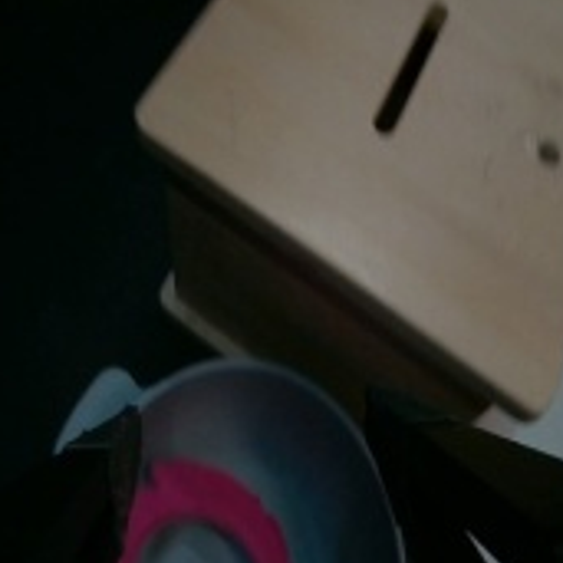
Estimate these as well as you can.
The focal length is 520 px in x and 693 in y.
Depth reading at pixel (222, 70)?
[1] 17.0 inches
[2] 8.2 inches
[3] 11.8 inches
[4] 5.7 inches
2

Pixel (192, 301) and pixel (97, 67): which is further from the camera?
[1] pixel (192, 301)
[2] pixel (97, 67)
2

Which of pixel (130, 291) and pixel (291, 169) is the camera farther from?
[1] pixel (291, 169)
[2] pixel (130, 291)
2

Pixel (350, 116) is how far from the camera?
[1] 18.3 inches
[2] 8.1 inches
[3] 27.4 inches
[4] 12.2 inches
2

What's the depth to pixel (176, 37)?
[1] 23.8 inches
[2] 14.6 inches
2

